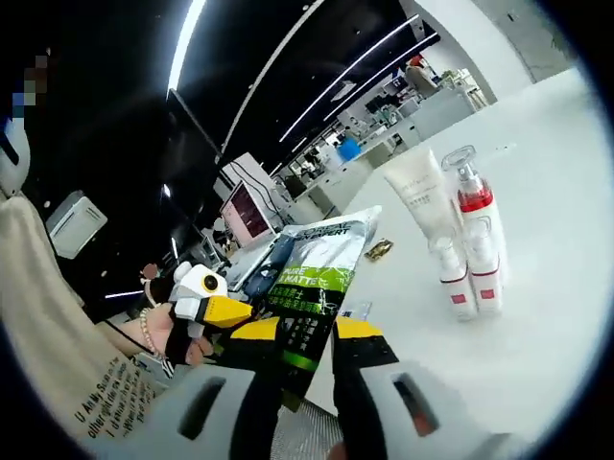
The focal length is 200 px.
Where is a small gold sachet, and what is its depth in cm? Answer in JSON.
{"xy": [379, 249], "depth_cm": 43.6}
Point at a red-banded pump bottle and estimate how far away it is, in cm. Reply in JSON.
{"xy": [470, 196], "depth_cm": 13.6}
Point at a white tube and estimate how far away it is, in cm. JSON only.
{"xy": [417, 192], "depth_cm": 17.7}
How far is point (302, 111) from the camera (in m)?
4.190
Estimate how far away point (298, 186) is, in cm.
369.2
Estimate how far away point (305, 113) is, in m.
4.279
